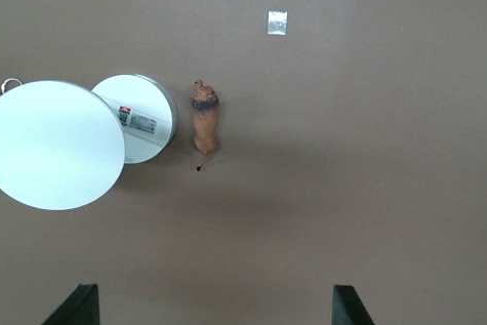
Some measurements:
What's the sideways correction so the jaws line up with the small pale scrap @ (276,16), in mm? right 55
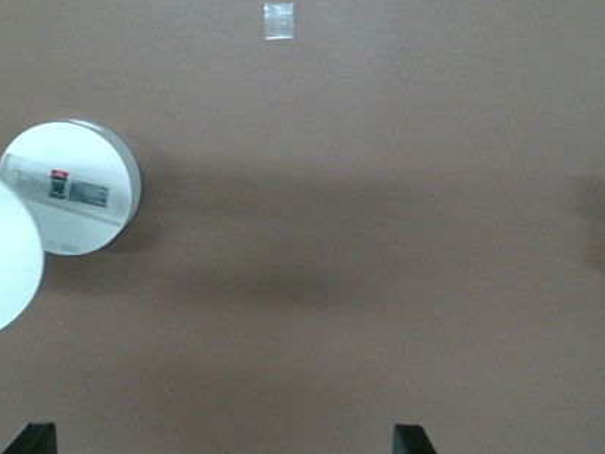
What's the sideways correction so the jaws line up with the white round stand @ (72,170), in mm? left 154
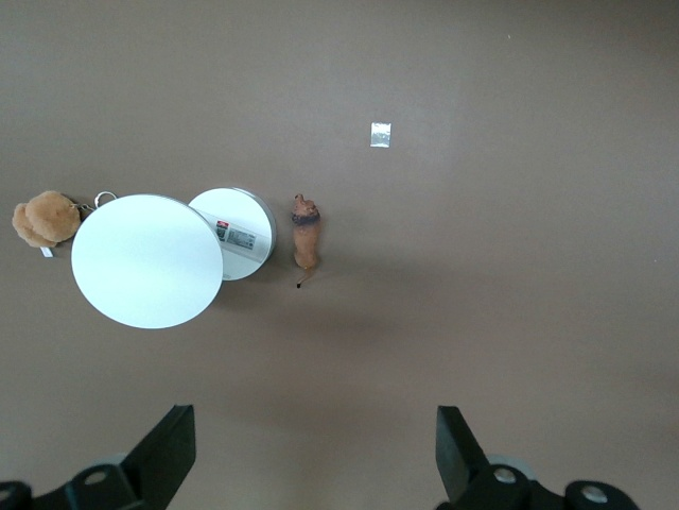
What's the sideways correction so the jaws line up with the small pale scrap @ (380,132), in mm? right 58
